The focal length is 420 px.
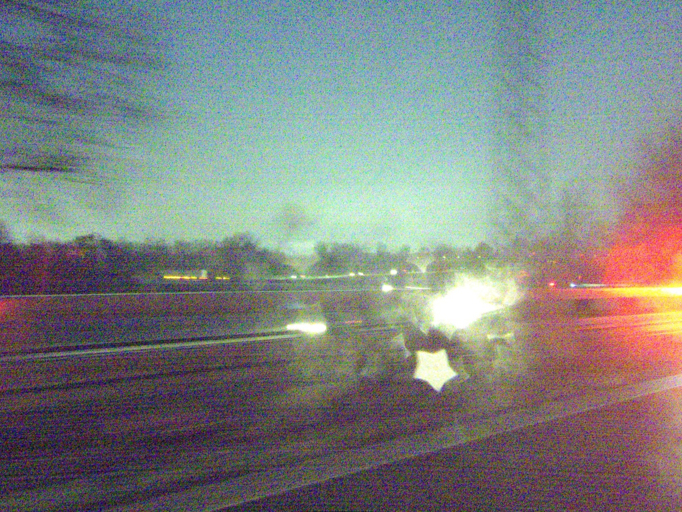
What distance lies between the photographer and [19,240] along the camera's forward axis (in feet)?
36.9

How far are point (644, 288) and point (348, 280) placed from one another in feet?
19.7

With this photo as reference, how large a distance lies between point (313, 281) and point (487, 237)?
58.2 ft

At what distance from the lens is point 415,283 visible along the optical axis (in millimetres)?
4958

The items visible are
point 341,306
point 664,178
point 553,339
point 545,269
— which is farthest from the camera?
point 664,178

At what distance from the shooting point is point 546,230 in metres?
18.9

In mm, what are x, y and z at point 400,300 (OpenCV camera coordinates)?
(668, 481, 4712)

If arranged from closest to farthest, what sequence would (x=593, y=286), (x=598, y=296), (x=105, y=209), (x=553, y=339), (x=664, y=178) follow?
(x=553, y=339)
(x=593, y=286)
(x=598, y=296)
(x=105, y=209)
(x=664, y=178)

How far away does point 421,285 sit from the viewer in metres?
4.91

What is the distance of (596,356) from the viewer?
261 inches

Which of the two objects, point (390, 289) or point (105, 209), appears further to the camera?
point (105, 209)

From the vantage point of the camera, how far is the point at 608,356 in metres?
6.66

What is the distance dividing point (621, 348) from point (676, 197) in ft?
87.3

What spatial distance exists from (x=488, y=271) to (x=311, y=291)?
17.7 meters

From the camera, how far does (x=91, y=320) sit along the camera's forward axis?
10.6 ft

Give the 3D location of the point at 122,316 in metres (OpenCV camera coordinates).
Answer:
(-1.71, 0.46, 3.28)

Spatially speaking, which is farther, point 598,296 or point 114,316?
point 598,296

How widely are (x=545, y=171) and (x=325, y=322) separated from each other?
58.3ft

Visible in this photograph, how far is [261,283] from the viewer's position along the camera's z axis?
3.85 m

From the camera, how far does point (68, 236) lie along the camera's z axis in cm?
1222

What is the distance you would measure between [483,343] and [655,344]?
4.87 m

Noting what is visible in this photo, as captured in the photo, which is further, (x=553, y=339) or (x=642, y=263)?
(x=642, y=263)

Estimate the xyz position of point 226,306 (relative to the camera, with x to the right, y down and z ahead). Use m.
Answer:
(-1.01, 0.43, 3.70)
